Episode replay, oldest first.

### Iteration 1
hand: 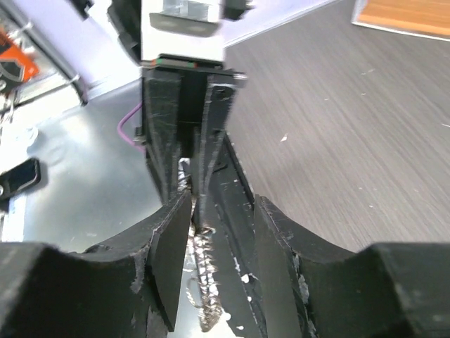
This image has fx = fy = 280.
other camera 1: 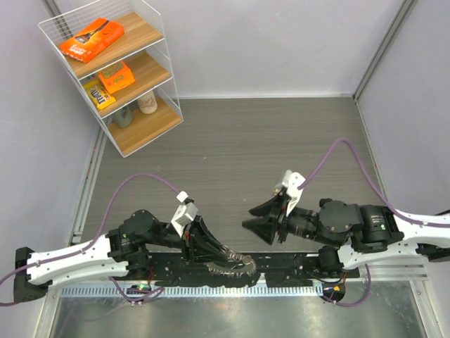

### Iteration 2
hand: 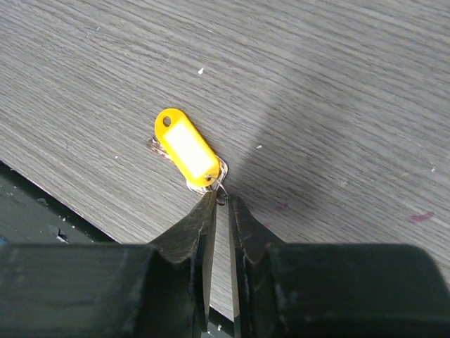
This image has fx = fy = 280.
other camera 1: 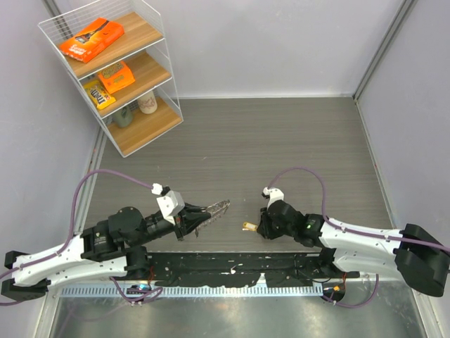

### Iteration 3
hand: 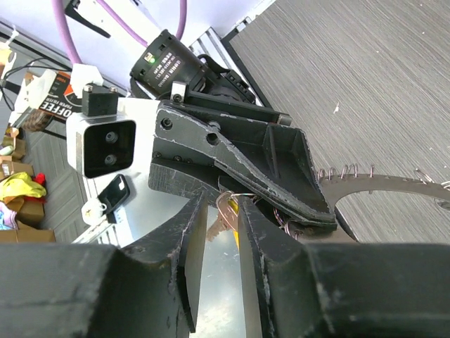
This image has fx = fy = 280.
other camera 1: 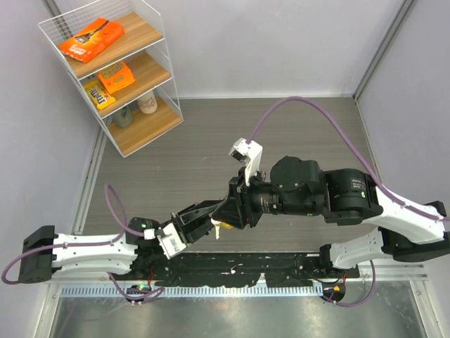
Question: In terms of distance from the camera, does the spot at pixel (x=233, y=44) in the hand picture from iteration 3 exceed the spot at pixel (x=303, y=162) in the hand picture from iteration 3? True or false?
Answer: true

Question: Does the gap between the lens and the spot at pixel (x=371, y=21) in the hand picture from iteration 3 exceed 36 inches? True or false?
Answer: false

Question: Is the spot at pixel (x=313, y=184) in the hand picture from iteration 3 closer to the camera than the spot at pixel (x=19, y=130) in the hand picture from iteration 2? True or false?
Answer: true

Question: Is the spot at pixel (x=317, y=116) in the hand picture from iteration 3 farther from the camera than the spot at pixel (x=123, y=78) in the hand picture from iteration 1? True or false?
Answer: false

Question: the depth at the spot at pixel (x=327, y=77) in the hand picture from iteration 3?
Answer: roughly 21.4 inches

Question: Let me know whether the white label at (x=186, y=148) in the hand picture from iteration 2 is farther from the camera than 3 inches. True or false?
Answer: true

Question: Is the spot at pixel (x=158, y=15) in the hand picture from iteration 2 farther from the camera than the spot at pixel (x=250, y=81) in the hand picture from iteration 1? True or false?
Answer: false

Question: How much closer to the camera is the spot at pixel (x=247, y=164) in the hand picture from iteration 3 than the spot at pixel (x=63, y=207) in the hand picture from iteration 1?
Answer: 16.6 inches

